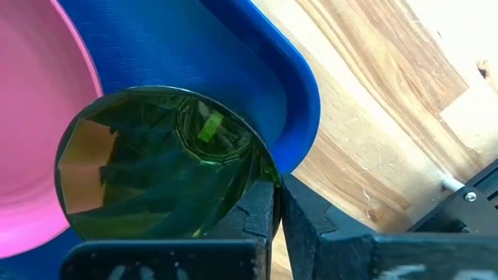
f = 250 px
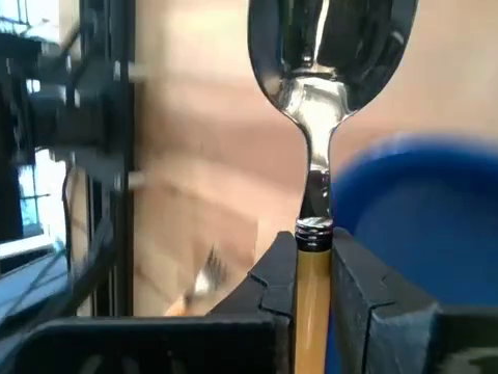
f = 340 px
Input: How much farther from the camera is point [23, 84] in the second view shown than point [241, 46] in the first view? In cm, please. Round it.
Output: 11
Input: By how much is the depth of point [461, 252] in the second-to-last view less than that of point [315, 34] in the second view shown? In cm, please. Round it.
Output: 6
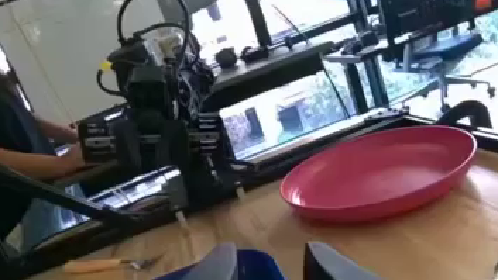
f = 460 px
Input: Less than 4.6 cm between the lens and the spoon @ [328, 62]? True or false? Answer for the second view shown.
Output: false
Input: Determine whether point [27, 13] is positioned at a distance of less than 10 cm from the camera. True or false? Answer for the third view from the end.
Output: false
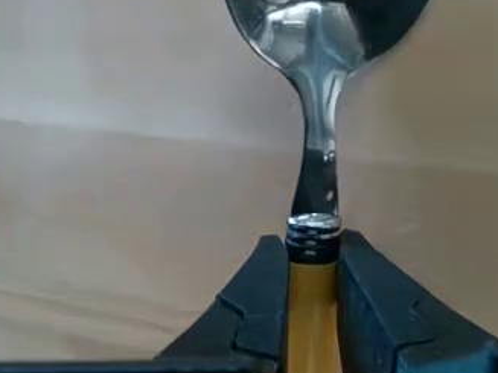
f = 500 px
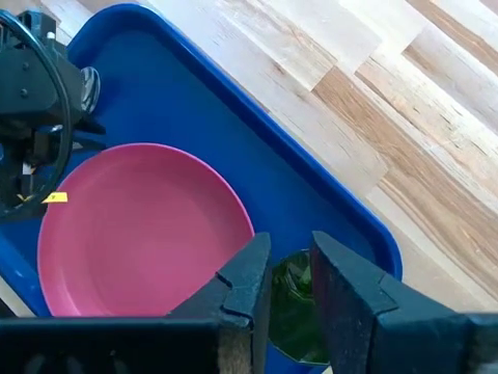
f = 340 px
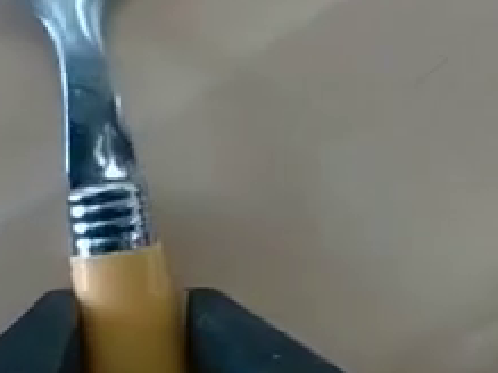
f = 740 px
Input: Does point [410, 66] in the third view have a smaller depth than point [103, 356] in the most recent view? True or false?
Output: false
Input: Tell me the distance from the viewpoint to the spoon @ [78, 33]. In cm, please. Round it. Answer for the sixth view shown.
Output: 8
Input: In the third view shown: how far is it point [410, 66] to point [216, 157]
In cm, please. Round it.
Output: 322
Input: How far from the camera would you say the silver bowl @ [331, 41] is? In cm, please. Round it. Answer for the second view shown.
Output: 9
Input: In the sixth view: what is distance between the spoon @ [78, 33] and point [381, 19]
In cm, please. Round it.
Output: 4
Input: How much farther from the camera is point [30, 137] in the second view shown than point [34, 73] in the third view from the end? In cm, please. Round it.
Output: 17
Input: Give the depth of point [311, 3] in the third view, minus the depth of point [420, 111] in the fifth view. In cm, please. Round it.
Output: 317
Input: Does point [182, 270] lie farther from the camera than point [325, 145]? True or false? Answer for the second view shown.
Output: true
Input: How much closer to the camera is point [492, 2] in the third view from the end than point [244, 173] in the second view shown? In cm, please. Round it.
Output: 17
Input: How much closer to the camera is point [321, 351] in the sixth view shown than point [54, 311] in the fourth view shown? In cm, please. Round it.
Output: 6
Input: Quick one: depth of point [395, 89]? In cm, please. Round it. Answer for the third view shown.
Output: 372
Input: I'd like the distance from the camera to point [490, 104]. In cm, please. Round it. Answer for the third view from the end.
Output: 10
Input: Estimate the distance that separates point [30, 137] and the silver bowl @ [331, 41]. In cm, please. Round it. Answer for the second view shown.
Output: 30
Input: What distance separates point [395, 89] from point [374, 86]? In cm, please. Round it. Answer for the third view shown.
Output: 37
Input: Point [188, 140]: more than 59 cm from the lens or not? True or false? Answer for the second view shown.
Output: false
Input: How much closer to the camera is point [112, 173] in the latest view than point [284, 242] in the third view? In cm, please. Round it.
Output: 47
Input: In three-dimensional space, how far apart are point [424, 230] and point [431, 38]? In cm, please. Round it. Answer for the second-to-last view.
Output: 20
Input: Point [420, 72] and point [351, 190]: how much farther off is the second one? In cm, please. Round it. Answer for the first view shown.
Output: 4
